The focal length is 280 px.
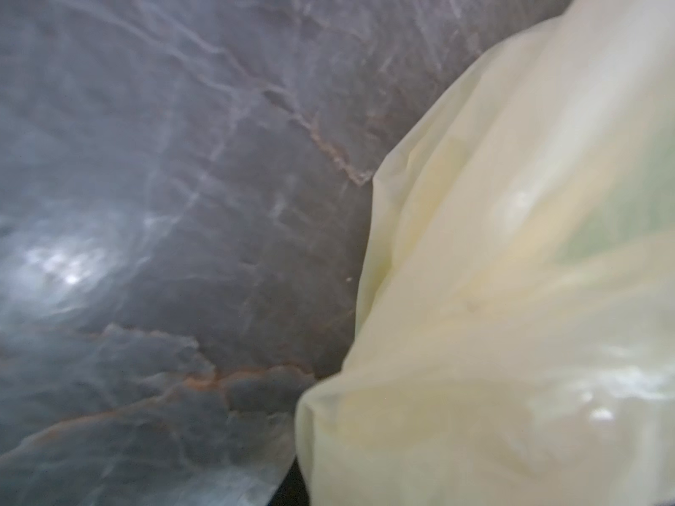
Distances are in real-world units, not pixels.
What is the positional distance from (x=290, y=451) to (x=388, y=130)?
0.330 ft

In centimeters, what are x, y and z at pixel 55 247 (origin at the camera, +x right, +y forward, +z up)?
(-5.5, 6.0, 0.1)

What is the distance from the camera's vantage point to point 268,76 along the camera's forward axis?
0.216ft

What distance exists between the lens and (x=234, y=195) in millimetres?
70

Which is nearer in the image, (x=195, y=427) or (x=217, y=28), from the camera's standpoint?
(x=217, y=28)

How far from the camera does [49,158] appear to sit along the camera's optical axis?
2.22 inches

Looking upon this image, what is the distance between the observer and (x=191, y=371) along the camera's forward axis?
0.077m

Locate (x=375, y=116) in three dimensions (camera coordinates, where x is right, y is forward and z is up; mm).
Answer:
(11, 78, 36)

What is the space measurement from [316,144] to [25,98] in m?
0.054

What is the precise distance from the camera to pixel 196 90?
6.2 centimetres

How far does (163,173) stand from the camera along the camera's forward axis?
0.064 metres

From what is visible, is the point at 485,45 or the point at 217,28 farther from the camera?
the point at 485,45

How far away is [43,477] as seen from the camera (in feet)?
0.231

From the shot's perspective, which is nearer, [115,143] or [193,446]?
[115,143]

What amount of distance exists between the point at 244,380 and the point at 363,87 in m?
0.083

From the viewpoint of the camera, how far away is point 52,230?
0.195ft

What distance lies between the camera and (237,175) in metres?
0.069

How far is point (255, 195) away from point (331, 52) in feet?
0.126

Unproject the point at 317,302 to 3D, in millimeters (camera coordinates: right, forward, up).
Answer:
(-6, 87, -14)

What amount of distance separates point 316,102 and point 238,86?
18 mm

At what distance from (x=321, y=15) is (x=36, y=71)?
5.6 cm
